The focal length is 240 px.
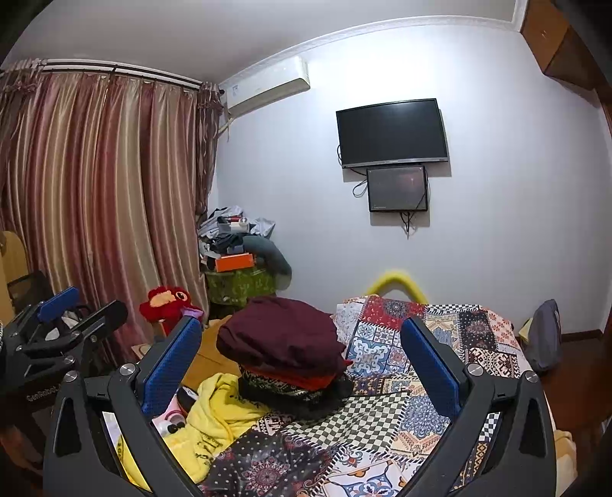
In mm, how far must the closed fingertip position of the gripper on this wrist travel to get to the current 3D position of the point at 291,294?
1922

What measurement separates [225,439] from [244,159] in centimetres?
210.5

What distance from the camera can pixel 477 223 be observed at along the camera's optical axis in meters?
1.175

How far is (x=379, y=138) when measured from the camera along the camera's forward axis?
1.346 meters

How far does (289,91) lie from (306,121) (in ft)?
1.115

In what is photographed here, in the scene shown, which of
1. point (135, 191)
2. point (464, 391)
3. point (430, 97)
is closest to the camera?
point (464, 391)

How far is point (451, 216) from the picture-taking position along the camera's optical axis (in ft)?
4.150

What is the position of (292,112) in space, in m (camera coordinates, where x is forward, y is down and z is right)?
(1.685, -1.149, -0.047)

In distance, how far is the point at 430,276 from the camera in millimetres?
1409

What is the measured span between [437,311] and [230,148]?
2.171 meters

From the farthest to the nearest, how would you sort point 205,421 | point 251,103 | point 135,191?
point 251,103 > point 135,191 > point 205,421

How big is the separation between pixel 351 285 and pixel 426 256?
597 mm

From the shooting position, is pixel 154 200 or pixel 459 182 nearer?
pixel 459 182

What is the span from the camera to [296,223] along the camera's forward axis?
6.144 feet

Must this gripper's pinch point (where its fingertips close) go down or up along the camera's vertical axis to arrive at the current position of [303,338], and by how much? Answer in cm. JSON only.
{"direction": "down", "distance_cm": 14.0}

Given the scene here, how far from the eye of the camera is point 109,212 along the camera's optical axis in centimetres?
125.1

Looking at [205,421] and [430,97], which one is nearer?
[205,421]

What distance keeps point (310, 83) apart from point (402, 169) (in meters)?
1.032

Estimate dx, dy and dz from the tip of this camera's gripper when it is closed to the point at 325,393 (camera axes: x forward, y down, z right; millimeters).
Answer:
(375, 308, 65)

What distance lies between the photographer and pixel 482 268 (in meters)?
1.198

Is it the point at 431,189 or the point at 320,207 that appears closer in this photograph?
the point at 431,189

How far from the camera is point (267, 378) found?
0.480 meters

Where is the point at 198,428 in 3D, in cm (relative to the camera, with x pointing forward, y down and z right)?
(41.4, 42.2, -24.1)

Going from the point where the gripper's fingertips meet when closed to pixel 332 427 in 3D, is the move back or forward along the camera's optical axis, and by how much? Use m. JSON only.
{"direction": "forward", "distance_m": 0.315}

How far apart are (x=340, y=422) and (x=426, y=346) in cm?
51.8

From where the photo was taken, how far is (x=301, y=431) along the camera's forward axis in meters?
0.436

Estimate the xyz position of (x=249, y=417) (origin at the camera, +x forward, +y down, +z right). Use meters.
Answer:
(0.462, 0.396, -0.117)
